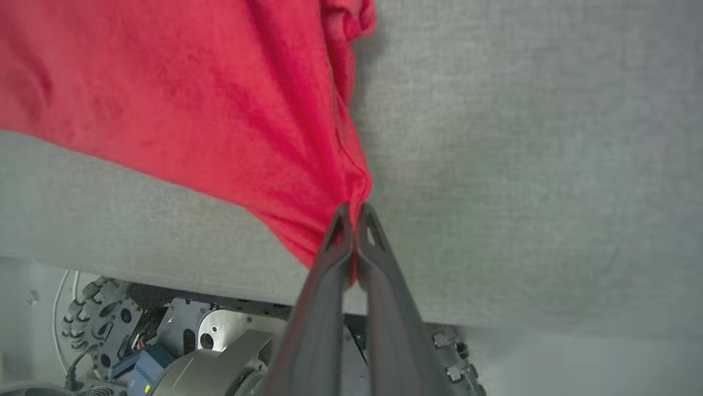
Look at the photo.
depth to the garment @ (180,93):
5 inches
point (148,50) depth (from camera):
5 inches
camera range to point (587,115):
4 inches
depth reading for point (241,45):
5 inches
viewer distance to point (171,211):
6 inches
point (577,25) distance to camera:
4 inches
